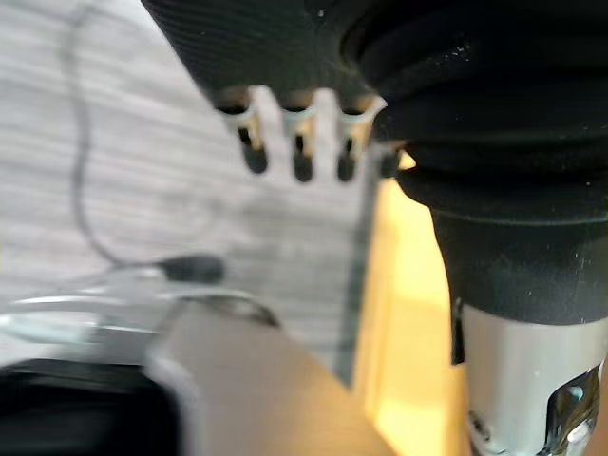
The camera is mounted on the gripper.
distance camera the grey floor located at (142, 142)
a. 485mm
b. 343mm
c. 242mm
a
What's the distance to the surface at (324, 411) from the camera position?
a. 121mm
b. 263mm
c. 572mm
a
I'd like to know the distance between the surface at (559, 438) and the grey floor located at (142, 142).
a. 2705mm
b. 5851mm
c. 1250mm
d. 578mm
d
Report the depth value at the surface at (33, 47).
a. 901mm
b. 436mm
b
Looking at this photo, what's the depth of the surface at (146, 101)?
a. 228mm
b. 492mm
c. 1062mm
b
Check if the surface at (488, 419) is closer to camera than the surface at (276, 282).
a. No
b. Yes
b
From this vantage point, how far off is the surface at (559, 438)?
a. 62mm
b. 91mm
a
If you stretched a string from the surface at (524, 425) straight to the surface at (488, 419), how long would it be?
7mm
